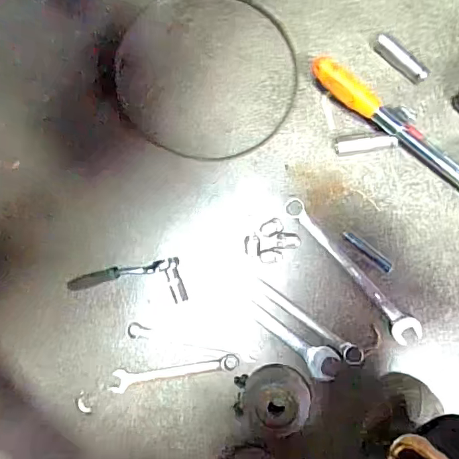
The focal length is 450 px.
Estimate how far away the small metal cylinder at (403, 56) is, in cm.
60.7
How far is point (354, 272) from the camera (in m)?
0.604
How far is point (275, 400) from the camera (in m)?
0.585
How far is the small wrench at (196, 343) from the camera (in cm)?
62.4
